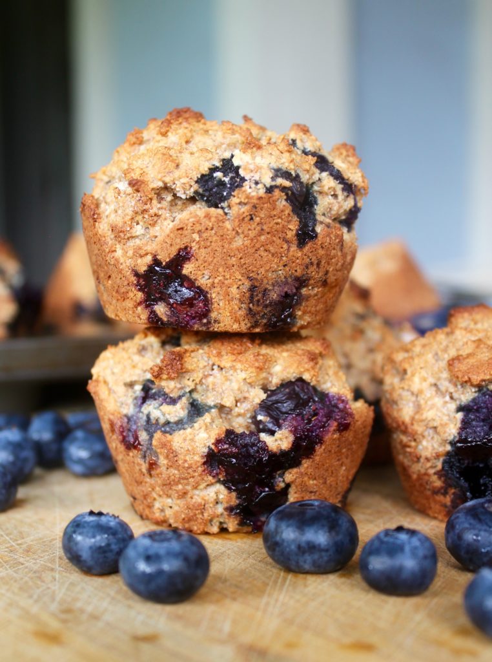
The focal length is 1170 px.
Q1. If I'm looking through this camera, how far away is the whole blueberry near (310, 536)?
A1. 24.8 cm

Q2. Could you estimate how far pixel (451, 567) is from the camera?
A2. 25.4 cm

Q3. Which one's further back, the muffin near (223, 225) or pixel (61, 356)?
A3. Pixel (61, 356)

Q4. Depth of pixel (185, 511) from the viewer?
A4. 27.6 cm

Q5. How far is pixel (195, 518) from me, looking through this camera?
A5. 27.6 cm

